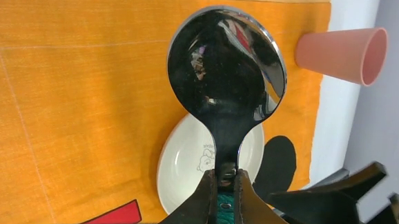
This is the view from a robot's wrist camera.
Measure longest side of the cup at (x=341, y=54). Give it in cm. Format: JSON
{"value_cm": 14.3}
Give the depth of the cloth at (x=83, y=78) relative to the camera. Give it in cm. Format: JSON
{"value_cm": 26.5}
Which is at a greater distance from the camera, the cup at (x=341, y=54) or the spoon at (x=227, y=65)? Format: JSON
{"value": "cup"}
Find the distance between the plate at (x=183, y=165) and the camera. Give it in cm. Format: JSON
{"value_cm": 38.0}
How much is the width of the cup at (x=341, y=54)? Give it in cm. Format: JSON
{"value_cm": 7.6}
What depth does the camera see the white table at (x=352, y=3) at? Give it in cm. Format: JSON
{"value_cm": 55.7}
